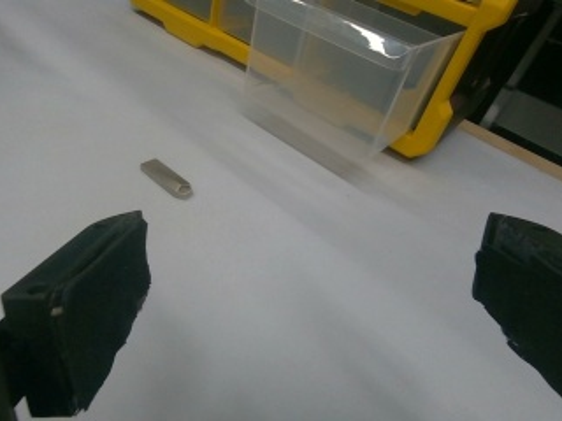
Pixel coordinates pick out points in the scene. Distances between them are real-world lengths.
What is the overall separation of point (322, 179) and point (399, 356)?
135 millimetres

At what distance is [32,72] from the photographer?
292 mm

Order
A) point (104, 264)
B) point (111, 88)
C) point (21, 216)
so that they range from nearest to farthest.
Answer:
point (104, 264), point (21, 216), point (111, 88)

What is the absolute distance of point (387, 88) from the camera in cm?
22.7

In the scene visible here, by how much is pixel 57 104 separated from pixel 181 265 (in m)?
0.172

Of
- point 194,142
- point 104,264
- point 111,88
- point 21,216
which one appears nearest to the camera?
point 104,264

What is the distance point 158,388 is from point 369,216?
0.546 feet

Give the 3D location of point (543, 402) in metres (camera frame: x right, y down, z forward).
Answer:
(0.121, 0.089, 0.178)

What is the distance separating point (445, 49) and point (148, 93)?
8.81 inches

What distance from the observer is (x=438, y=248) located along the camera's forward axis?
9.75 inches

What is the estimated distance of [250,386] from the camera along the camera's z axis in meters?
0.151

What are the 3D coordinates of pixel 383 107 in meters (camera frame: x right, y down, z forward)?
(0.063, -0.063, 0.235)

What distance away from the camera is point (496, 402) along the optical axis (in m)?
0.172

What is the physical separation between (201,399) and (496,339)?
0.154 m

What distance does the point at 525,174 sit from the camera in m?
0.365

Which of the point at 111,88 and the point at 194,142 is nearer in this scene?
the point at 194,142

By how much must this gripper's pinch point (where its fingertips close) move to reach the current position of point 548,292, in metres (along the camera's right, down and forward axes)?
(0.044, 0.007, -0.041)

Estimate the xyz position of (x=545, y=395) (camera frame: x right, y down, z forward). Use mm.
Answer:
(124, 87, 181)

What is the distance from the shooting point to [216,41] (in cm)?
38.8

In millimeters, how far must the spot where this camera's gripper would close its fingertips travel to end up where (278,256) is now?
97

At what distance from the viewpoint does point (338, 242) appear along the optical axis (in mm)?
229

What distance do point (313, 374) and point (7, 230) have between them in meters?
0.158

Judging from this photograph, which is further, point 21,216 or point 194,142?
point 194,142

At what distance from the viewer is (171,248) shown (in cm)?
19.5

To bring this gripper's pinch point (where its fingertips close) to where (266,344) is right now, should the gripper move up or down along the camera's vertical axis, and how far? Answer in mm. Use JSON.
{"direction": "down", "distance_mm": 51}

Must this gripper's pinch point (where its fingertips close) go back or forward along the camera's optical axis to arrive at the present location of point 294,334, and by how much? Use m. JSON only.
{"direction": "forward", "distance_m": 0.061}

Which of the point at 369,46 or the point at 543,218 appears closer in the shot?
the point at 369,46
